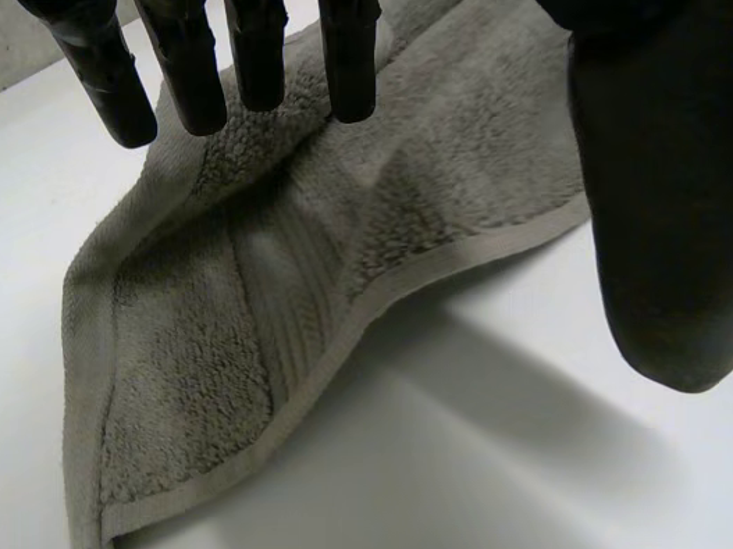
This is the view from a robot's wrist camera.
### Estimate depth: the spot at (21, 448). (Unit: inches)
7 inches

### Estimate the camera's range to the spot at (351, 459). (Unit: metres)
0.14 metres

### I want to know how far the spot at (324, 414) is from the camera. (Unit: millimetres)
147 millimetres

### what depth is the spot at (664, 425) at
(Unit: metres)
0.12 metres

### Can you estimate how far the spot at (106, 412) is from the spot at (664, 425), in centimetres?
15 centimetres

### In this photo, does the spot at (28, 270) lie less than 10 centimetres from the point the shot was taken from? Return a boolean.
false

